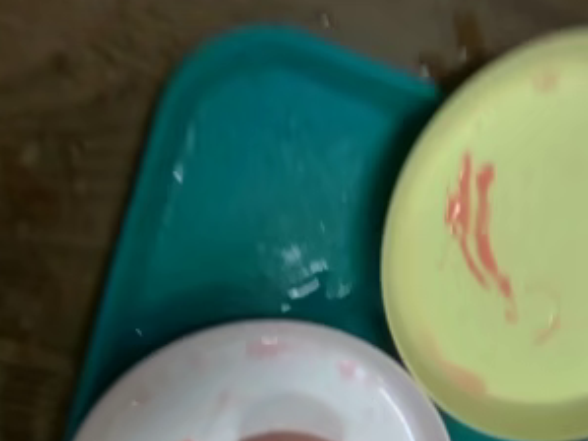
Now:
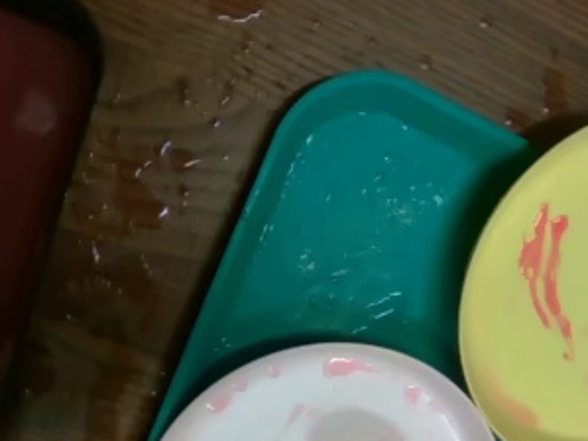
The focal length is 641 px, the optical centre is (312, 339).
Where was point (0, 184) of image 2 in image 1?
out of view
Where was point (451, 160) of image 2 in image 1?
[364, 116]
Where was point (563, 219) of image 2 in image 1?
[488, 169]
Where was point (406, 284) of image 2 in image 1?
[328, 252]
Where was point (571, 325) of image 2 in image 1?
[510, 282]
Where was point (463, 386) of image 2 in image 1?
[396, 358]
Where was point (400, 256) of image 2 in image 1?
[317, 225]
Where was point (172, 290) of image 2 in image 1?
[74, 282]
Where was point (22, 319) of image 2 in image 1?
out of view
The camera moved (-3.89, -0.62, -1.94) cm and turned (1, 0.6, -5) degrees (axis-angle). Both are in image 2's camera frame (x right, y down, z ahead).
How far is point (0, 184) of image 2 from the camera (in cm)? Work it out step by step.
Match in image 1: out of view, so can't triangulate
Depth ~ 26.9 cm
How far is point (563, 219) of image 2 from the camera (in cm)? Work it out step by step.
Match in image 1: (488, 169)
Lens distortion: small
Without the rotation = (488, 169) rotated by (-1, -0.6, 5) degrees = (494, 197)
Parallax in x = 494 - 563 = -69 px
Pixels from centre = 494 - 312 = 182 px
Depth = (focal length * move right - pixels from centre * move ahead) / parallax = (641 * (-3.89) - 182 * (-1.94)) / (-69) = (-2493.49 - (-353.08)) / (-69) = -2140.41 / (-69) = 31.0 cm
